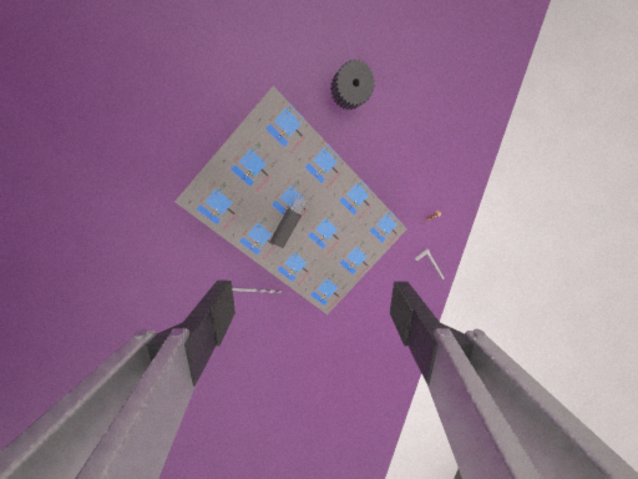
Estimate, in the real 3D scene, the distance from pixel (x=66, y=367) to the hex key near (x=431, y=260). The distance of pixel (x=66, y=367) from the hex key near (x=431, y=260) is about 46.3 cm.
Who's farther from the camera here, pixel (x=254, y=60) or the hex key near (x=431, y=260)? Of the two, pixel (x=254, y=60) and the hex key near (x=431, y=260), the farther is the hex key near (x=431, y=260).
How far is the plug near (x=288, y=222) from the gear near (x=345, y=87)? In the real scene, the plug near (x=288, y=222) and the gear near (x=345, y=87) are separated by 14.4 cm, point to point.
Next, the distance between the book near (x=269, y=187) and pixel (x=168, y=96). The 3D distance between the book near (x=269, y=187) and pixel (x=168, y=96) comes to 12.5 cm.
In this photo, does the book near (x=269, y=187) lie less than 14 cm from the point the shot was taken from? No
